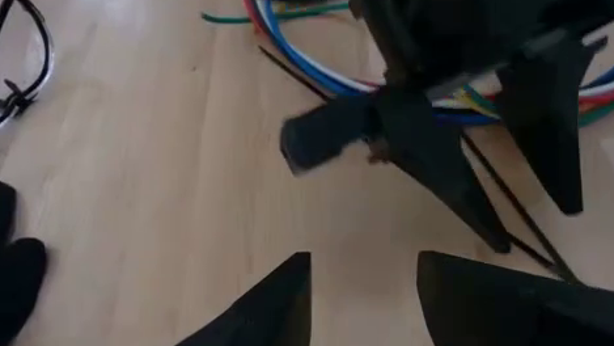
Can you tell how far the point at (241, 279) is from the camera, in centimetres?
24.6 cm
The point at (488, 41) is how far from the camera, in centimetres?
17.2 cm
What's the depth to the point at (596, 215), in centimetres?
21.7 cm
